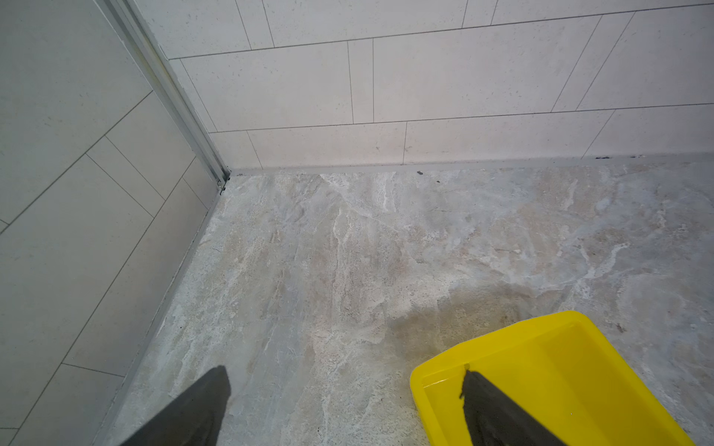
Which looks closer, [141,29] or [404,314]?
[404,314]

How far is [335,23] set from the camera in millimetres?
349

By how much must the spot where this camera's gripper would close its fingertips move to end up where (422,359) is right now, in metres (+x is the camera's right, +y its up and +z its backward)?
(0.087, -0.088, -0.198)

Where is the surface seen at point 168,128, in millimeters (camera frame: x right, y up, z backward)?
(-310, 168, -431)

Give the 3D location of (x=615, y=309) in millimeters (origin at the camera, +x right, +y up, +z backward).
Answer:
(321, -87, -300)

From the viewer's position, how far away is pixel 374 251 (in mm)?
376

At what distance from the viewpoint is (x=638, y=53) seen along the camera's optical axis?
0.35 metres

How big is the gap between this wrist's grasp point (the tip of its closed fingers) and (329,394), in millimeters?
221

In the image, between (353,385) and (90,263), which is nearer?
(353,385)

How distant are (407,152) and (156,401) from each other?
1.674 feet

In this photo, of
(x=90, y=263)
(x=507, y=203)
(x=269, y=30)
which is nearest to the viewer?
(x=90, y=263)

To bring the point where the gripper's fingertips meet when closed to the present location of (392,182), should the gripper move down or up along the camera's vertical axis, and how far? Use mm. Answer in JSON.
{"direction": "up", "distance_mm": 135}

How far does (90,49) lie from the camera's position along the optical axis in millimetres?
317

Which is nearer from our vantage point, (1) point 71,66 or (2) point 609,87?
(1) point 71,66

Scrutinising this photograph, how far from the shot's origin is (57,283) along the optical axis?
284 millimetres

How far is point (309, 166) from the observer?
528 mm

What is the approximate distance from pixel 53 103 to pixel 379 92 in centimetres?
41.3

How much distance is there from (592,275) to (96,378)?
2.138ft

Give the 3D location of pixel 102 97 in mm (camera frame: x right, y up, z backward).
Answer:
(-325, 167, -331)

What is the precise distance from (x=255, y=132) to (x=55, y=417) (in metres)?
0.45

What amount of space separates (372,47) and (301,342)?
39.8cm

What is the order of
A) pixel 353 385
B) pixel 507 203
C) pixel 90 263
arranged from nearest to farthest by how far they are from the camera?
pixel 353 385 < pixel 90 263 < pixel 507 203

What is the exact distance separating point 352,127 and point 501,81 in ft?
0.80

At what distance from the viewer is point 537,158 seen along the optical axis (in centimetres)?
44.8

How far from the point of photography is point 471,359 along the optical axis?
0.22m

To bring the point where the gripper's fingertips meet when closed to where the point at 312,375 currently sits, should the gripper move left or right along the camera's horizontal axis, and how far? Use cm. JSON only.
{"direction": "left", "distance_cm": 4.0}

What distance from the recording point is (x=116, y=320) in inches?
13.51
